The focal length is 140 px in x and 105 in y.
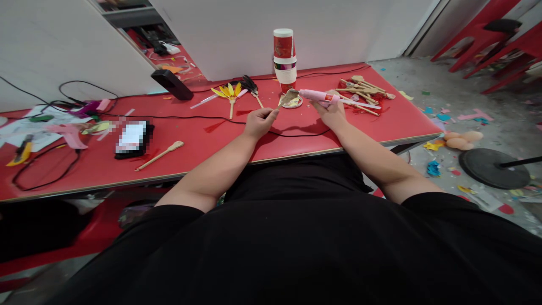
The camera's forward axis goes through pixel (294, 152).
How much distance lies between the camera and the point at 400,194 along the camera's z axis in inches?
11.46

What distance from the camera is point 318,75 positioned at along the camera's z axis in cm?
63.9

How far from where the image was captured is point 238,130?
19.45 inches

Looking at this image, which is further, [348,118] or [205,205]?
[348,118]

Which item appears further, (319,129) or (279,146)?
(279,146)

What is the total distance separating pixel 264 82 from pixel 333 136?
0.474m

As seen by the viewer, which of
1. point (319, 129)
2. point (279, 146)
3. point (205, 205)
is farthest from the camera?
point (279, 146)

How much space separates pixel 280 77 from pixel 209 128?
1.137 ft

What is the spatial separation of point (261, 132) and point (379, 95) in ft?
1.597

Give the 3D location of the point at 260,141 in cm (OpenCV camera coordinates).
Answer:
(-10.9, -4.5, 44.0)

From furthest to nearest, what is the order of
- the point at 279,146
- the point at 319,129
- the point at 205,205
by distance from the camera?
the point at 279,146, the point at 319,129, the point at 205,205

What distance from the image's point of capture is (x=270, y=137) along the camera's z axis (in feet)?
1.485

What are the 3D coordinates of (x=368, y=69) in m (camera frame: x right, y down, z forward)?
(0.337, -0.500, 0.632)

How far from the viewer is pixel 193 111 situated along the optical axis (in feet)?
1.781

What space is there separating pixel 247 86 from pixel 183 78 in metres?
0.377

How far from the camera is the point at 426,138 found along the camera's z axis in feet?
1.543

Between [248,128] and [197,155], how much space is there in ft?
0.722

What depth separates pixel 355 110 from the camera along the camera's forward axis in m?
0.500

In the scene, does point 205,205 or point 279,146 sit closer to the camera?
point 205,205

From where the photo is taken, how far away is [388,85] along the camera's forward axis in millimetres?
565

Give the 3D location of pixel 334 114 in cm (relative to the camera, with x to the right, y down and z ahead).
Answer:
(10.6, -13.4, 37.4)

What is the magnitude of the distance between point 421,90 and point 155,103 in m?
2.403

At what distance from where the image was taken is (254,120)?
38.7 centimetres
